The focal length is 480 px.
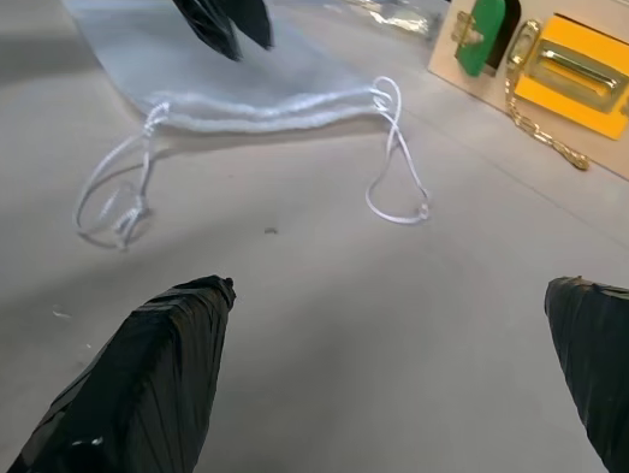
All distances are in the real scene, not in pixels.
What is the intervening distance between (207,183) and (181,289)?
193 millimetres

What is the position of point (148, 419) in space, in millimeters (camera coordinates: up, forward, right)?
(-24, 62, -21)

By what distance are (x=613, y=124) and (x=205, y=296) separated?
1.422 ft

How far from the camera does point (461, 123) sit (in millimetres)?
428

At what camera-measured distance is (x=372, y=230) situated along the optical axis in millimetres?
279

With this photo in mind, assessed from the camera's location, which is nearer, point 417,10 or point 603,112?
point 603,112

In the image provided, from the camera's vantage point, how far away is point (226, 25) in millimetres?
319

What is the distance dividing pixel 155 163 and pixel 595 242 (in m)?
0.300

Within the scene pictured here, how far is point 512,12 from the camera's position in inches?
16.68

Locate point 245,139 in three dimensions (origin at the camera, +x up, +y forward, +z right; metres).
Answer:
(0.065, 0.320, -0.045)

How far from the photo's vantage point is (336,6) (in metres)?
0.578

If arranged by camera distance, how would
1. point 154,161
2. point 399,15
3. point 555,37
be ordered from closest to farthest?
point 154,161 < point 555,37 < point 399,15

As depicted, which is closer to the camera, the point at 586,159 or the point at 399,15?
the point at 586,159

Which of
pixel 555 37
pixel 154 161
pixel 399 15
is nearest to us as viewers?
pixel 154 161

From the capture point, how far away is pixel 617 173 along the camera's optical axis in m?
0.419

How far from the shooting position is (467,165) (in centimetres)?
37.1

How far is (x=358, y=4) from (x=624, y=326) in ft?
1.957

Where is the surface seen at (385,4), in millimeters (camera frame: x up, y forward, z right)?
(287, 588, 88)

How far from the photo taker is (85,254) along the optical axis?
0.222 metres

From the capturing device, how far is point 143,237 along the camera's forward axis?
237 millimetres

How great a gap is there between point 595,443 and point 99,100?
33.1 cm

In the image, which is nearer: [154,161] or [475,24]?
[154,161]

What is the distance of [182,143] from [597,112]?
350mm
